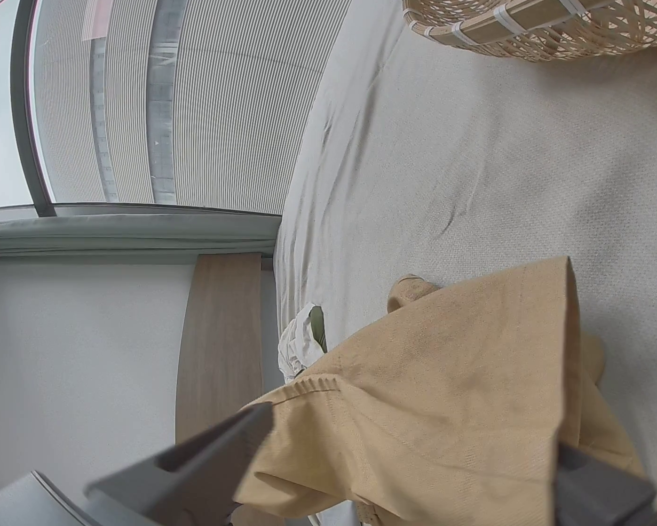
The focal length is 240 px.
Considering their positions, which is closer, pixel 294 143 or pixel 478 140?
pixel 478 140

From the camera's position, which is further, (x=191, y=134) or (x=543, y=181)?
(x=191, y=134)

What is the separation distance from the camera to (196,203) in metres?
1.348

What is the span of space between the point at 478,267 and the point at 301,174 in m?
0.870

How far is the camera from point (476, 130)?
16.5 cm

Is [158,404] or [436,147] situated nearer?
[436,147]

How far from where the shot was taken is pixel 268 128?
1113 millimetres

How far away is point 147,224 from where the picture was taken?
1.182 metres

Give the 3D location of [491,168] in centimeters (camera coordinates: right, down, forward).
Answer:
(11.9, -7.4, 15.3)

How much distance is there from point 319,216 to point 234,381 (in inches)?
33.10

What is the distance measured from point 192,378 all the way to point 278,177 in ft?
3.511

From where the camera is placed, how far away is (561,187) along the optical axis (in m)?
0.101

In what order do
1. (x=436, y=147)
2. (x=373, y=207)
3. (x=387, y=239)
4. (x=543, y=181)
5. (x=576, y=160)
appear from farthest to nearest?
(x=373, y=207) > (x=387, y=239) > (x=436, y=147) > (x=543, y=181) > (x=576, y=160)

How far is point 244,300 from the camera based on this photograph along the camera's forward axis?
1.290 m

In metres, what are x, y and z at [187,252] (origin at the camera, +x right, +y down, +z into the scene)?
(-0.842, -0.073, 1.390)

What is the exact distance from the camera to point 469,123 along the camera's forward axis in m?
0.173

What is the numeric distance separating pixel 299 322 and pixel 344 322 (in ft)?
0.721

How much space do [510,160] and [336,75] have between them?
2.244 feet

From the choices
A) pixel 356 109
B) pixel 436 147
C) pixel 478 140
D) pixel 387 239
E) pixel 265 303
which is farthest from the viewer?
pixel 265 303

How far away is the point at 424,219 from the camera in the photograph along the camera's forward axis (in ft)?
0.755

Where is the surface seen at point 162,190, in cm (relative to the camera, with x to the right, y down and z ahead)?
(-94.4, -41.1, 124.9)

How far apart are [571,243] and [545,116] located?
0.085m

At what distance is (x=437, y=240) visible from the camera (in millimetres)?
212
